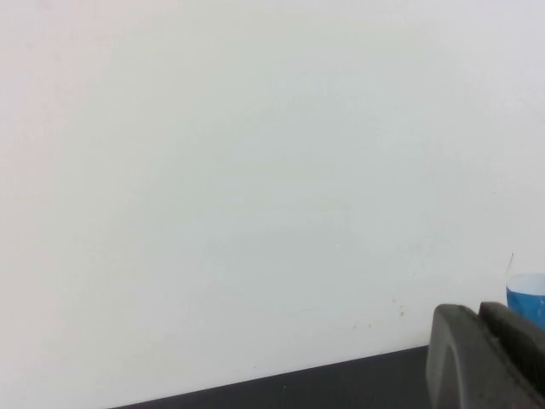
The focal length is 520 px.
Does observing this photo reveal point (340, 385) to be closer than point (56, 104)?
No

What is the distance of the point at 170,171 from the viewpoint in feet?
1.586

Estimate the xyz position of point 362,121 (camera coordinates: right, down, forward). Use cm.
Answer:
(8.5, -8.5, 50.3)

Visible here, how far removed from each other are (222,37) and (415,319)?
1.290 feet

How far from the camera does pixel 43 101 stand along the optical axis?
43.5cm

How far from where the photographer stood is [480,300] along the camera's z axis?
63.1 cm

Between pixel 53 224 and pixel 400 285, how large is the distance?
1.228 ft

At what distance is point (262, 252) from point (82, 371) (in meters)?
0.231

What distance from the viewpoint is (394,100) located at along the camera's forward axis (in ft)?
1.644

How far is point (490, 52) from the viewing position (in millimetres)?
503

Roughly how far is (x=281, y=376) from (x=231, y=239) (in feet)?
0.669

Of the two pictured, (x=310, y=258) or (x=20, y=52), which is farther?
(x=310, y=258)

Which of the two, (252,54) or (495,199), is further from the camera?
(495,199)

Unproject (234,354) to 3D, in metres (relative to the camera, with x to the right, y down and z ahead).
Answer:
(-0.045, 0.165, 0.588)

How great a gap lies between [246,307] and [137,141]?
21.5 centimetres

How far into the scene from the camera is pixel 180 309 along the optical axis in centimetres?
54.6

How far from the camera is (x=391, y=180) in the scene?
537 mm

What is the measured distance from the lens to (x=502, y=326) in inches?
4.03

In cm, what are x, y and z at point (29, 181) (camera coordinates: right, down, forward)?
(-21.5, -2.5, 45.9)

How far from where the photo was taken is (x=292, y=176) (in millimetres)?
511

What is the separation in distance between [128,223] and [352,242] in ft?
0.764
